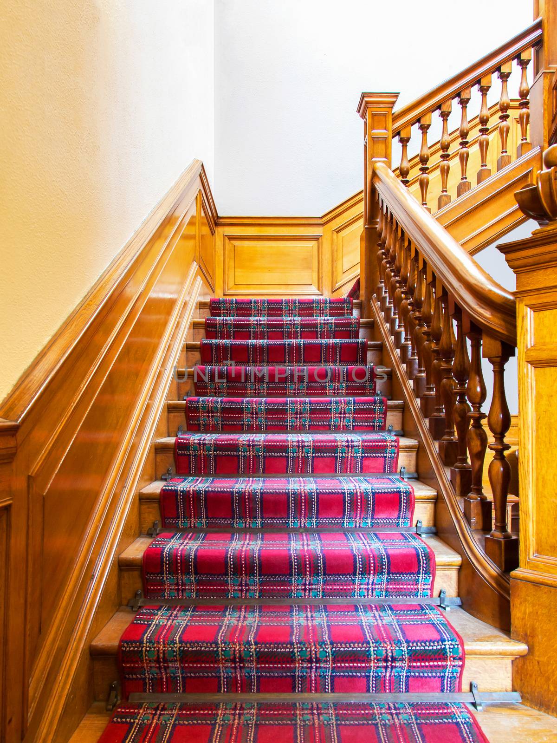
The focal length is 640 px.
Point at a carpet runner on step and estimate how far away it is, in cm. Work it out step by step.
Pixel: (292, 650)
Endpoints: (119, 650), (461, 650)
Size in pixels = 461 − 119 = 342 px
Real size ≈ 90.6 cm
Distance from the camera = focal length × real size / size in pixels = 640 × 90.6 / 342 = 169.5 cm
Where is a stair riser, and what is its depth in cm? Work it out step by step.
Pixel: (473, 672)
Endpoints: (96, 674), (508, 672)
Size in pixels = √((508 − 96)² + (674 − 672)²) = 412 px
Real size ≈ 108.9 cm
Distance from the camera = focal length × real size / size in pixels = 640 × 108.9 / 412 = 169.2 cm
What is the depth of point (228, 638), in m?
1.704
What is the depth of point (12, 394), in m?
1.376
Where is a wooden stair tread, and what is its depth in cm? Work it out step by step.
Pixel: (458, 620)
Endpoints: (99, 635), (523, 643)
Size in pixels = √((523 − 99)² + (643 − 635)²) = 424 px
Real size ≈ 113.4 cm
Distance from the camera = focal length × real size / size in pixels = 640 × 113.4 / 424 = 171.2 cm
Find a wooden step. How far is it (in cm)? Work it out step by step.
Pixel: (473, 635)
Endpoints: (90, 649), (527, 649)
Size in pixels = 527 − 90 = 437 px
Real size ≈ 115.3 cm
Distance from the camera = focal length × real size / size in pixels = 640 × 115.3 / 437 = 168.9 cm
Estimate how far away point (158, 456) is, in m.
2.371
